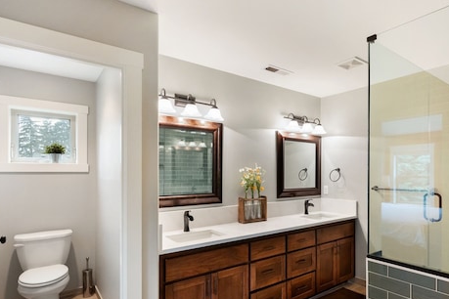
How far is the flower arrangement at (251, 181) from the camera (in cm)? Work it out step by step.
Edge pixels: (255, 164), (255, 197)
Actual span ≈ 37.3 cm
Span in pixels = 197 − 164 = 33 px
Focal length ≈ 270 px
Distance = focal length × actual span ÷ span in pixels = 270 × 37.3 ÷ 33 = 305.2 cm
